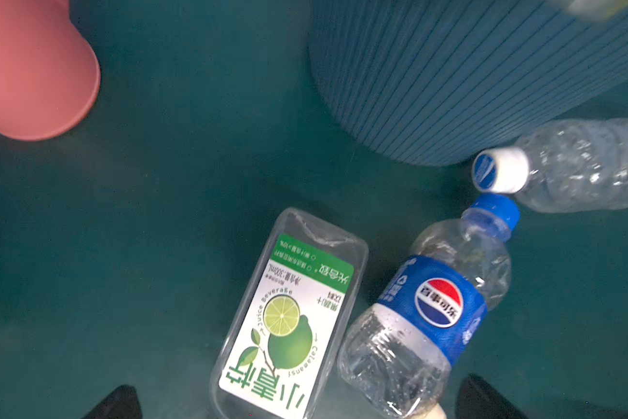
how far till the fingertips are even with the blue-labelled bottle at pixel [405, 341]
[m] Around 0.074 meters
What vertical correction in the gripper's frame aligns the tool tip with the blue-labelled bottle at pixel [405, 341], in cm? Down: 6.3 centimeters
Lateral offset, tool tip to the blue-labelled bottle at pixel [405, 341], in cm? Right: 6.8 centimeters
